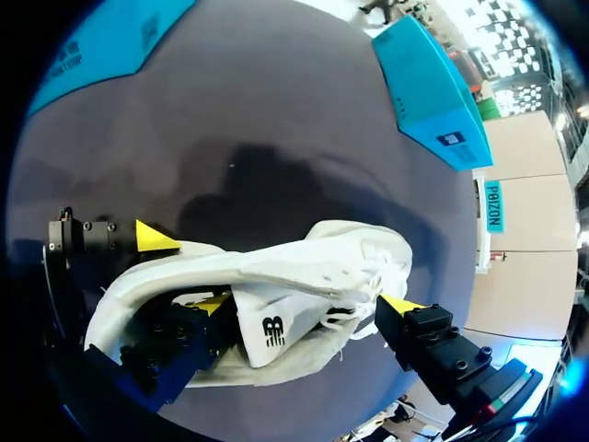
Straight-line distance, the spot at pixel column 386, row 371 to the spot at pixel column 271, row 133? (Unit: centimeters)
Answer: 43.2 cm
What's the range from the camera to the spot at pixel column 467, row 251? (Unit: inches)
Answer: 19.7 in
